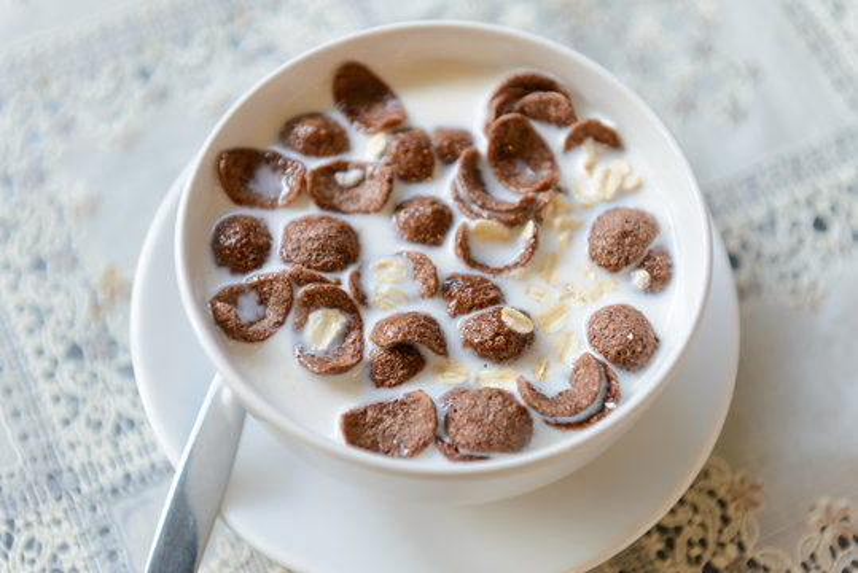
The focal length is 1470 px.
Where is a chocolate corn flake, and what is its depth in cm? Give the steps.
Location: (392, 425)
Edges: (343, 432), (436, 419)
Apparent span = √((436 − 343)² + (432 − 419)²) = 94 px
Physical span ≈ 2.3 cm
Depth = focal length × physical span / apparent span = 1470 × 2.3 / 94 = 36.0 cm
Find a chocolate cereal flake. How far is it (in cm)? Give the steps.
Location: (575, 397)
Edges: (534, 408), (615, 379)
Apparent span = √((615 − 534)² + (408 − 379)²) = 86 px
Physical span ≈ 2.1 cm
Depth = focal length × physical span / apparent span = 1470 × 2.1 / 86 = 35.9 cm
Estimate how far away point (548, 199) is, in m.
0.39
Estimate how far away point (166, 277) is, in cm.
40.7
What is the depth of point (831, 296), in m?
0.45
